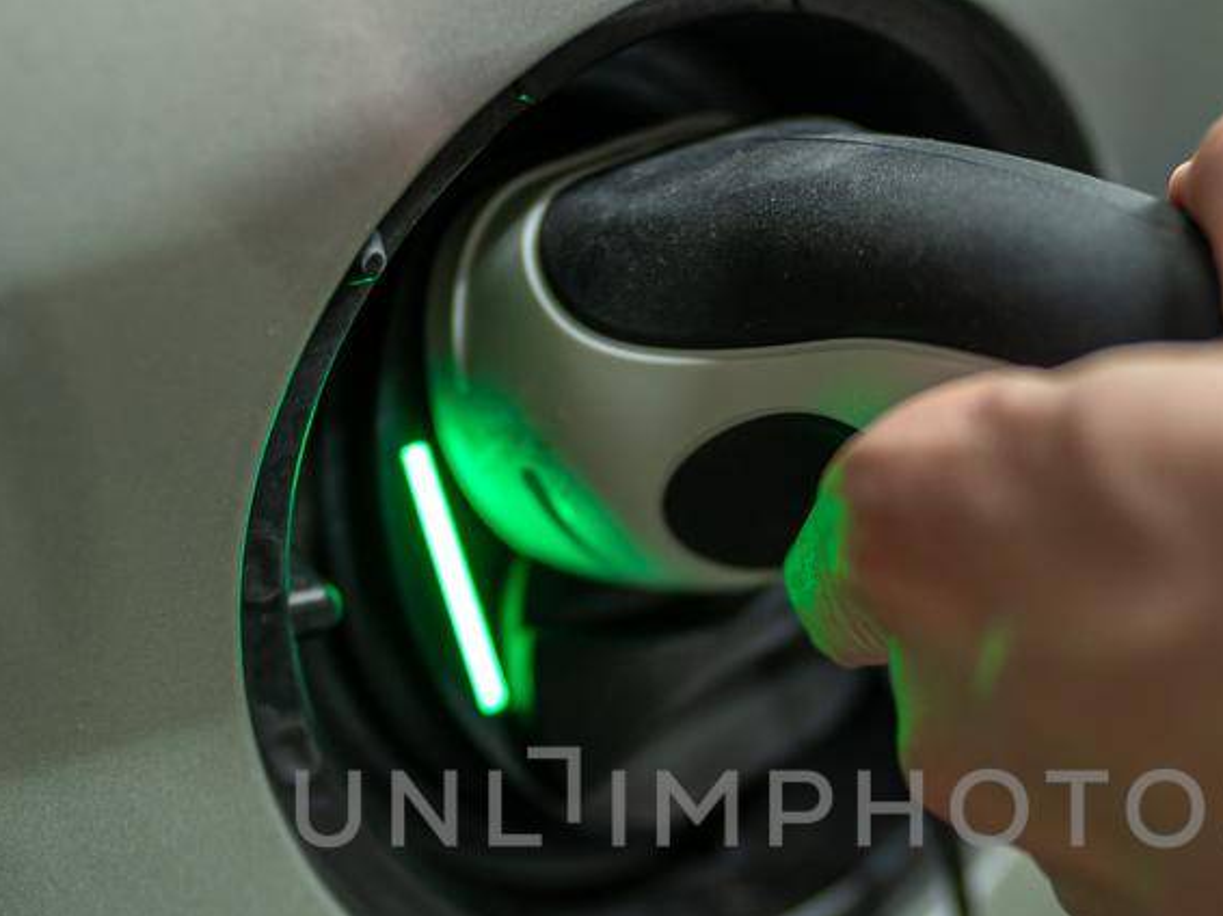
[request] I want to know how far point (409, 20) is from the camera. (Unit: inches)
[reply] 15.1 in.
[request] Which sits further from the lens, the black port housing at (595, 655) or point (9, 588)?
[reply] The black port housing at (595, 655).
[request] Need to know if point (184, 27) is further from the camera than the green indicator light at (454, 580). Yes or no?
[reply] No.
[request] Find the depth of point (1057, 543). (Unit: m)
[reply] 0.328 m.
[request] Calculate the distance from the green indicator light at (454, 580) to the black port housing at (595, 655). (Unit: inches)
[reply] 1.3 in.
